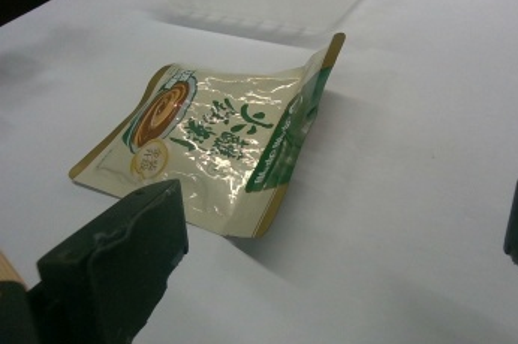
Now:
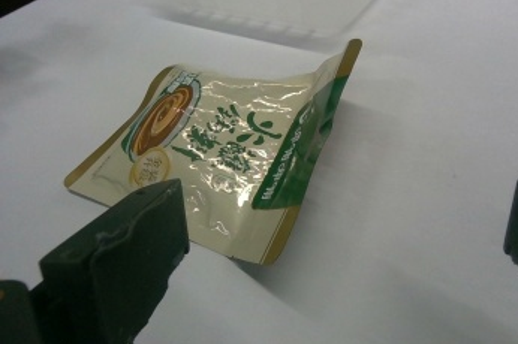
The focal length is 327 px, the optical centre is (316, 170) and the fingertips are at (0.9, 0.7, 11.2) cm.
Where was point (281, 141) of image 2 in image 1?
[272, 130]
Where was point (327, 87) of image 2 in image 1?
[313, 78]
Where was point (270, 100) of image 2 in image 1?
[262, 94]
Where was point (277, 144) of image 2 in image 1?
[269, 133]
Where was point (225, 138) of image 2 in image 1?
[220, 129]
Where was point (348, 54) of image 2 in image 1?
[332, 47]
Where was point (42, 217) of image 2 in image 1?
[49, 207]
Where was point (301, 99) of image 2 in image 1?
[291, 91]
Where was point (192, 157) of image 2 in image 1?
[189, 147]
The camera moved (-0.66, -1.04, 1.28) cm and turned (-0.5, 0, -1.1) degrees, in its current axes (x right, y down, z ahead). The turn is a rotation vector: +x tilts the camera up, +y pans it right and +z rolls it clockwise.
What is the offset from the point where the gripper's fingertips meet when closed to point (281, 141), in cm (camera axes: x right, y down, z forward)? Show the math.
In image 1: (272, 130)
Lens distortion: small
Without the rotation = (272, 130) rotated by (0.5, 0, 1.1) degrees = (273, 126)
Disparity in y = 126 - 141 = -15 px
Pixels from centre = 126 - 170 = -44 px
Depth = (focal length × move down - pixels from centre × move ahead) / disparity = (327 × (-1.04) - (-44) × 1.28) / (-15) = (-340.08 - (-56.32)) / (-15) = -283.76 / (-15) = 18.9 cm
Right of the camera = (x - centre x) × depth / focal length = (281 - 316) × 18.9 / 327 = -2.0 cm
Down from the camera = (y - centre y) × depth / focal length = (141 - 170) × 18.9 / 327 = -1.7 cm
Offset = (right, down, depth) - fingertips = (-2.0, -1.7, 18.9) - (0.9, 0.7, 11.2) = (-2.9, -2.4, 7.7) cm
Would closing now pinch that exact spot? no
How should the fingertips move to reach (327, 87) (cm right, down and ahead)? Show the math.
In image 1: (313, 78)
Lens distortion: small
Without the rotation = (313, 78) rotated by (0.5, 0, 1.1) degrees = (315, 75)
Disparity in x = 315 - 327 = -12 px
Pixels from centre = 315 - 316 = -1 px
Depth = (focal length × move right - pixels from centre × move ahead) / disparity = (327 × (-0.66) - (-1) × 1.28) / (-12) = (-215.82 - (-1.28)) / (-12) = -214.54 / (-12) = 17.9 cm
Right of the camera = (x - centre x) × depth / focal length = (327 - 316) × 17.9 / 327 = 0.6 cm
Down from the camera = (y - centre y) × depth / focal length = (87 - 170) × 17.9 / 327 = -4.5 cm
Offset = (right, down, depth) - fingertips = (0.6, -4.5, 17.9) - (0.9, 0.7, 11.2) = (-0.3, -5.2, 6.7) cm
Would closing now pinch that exact spot? no
